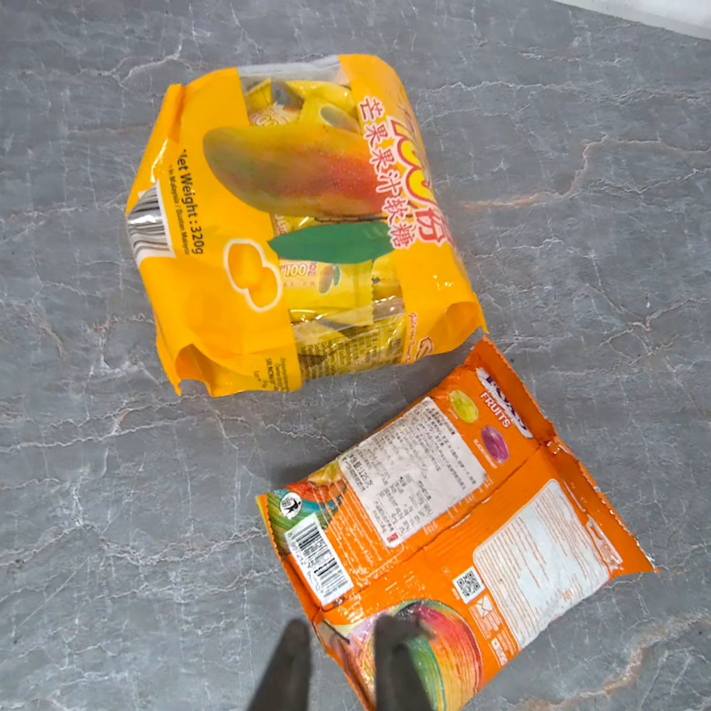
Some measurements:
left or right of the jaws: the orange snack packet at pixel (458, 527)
Right
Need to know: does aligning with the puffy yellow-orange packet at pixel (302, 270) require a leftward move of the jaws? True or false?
True
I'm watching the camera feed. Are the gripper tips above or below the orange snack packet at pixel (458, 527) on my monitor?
Below
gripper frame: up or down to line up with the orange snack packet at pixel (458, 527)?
Down
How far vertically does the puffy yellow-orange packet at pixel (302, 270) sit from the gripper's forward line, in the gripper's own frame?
Up: 0.040 m
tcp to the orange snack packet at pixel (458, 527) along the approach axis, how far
Roughly 0.101 m
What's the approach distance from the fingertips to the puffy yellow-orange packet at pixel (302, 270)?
Roughly 0.141 m
